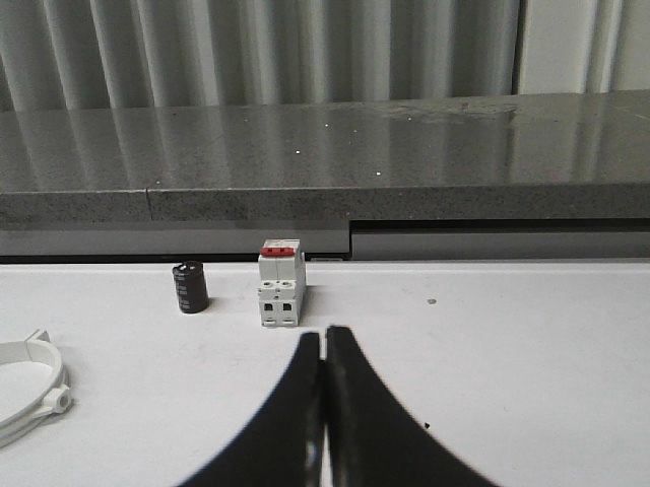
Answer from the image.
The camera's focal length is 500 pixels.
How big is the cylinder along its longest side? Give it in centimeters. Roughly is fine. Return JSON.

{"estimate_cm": 5}

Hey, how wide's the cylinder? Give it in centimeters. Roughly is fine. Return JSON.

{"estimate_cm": 3}

